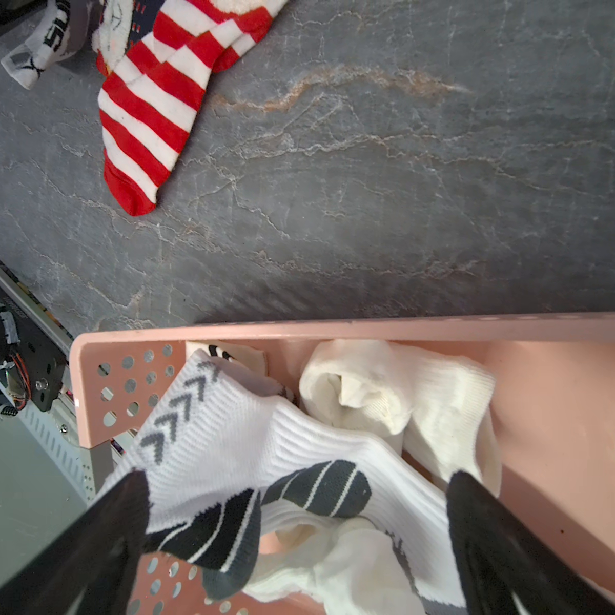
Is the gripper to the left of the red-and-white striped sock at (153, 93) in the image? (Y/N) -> N.
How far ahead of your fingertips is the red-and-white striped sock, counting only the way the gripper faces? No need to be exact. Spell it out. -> Eight inches.
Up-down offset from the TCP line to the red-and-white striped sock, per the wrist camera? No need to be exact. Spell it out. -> Up four inches.
